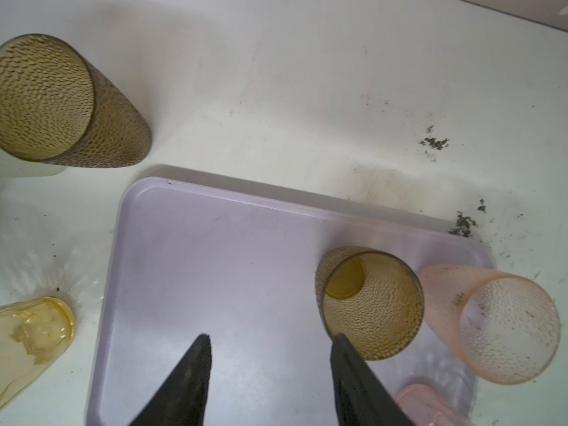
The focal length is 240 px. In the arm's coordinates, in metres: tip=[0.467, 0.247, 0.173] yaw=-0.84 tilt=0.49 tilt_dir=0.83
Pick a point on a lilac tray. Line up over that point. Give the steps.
Lilac tray: at (217, 255)
Going straight down, the gripper lands at: (277, 264)
Error right in the image: about -0.062 m
Error up in the image: about 0.010 m
Image right, in the arm's axes = (cos(yaw), sin(yaw)) = (cos(-0.84), sin(-0.84)) = (0.667, -0.745)
Image up, in the arm's axes = (-sin(yaw), cos(yaw)) = (0.745, 0.667)
Move = error right * image right + error up * image up = -0.062 * (0.667, -0.745) + 0.010 * (0.745, 0.667) = (-0.034, 0.053) m
Goal = tip + move = (0.467, 0.247) + (-0.034, 0.053) = (0.433, 0.300) m
Length of the move = sqrt((-0.034)^2 + 0.053^2) = 0.063 m
Lined up before the move (within 0.02 m)? 0.063 >= 0.02, so no
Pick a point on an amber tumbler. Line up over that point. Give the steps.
Amber tumbler: at (56, 114)
Going straight down, the gripper lands at: (277, 264)
Error right in the image: about -0.185 m
Error up in the image: about 0.128 m
Image right, in the arm's axes = (cos(yaw), sin(yaw)) = (cos(-0.84), sin(-0.84)) = (0.667, -0.745)
Image up, in the arm's axes = (-sin(yaw), cos(yaw)) = (0.745, 0.667)
Move = error right * image right + error up * image up = -0.185 * (0.667, -0.745) + 0.128 * (0.745, 0.667) = (-0.028, 0.223) m
Goal = tip + move = (0.467, 0.247) + (-0.028, 0.223) = (0.439, 0.470) m
Length of the move = sqrt((-0.028)^2 + 0.223^2) = 0.225 m
Lined up before the move (within 0.02 m)? 0.225 >= 0.02, so no
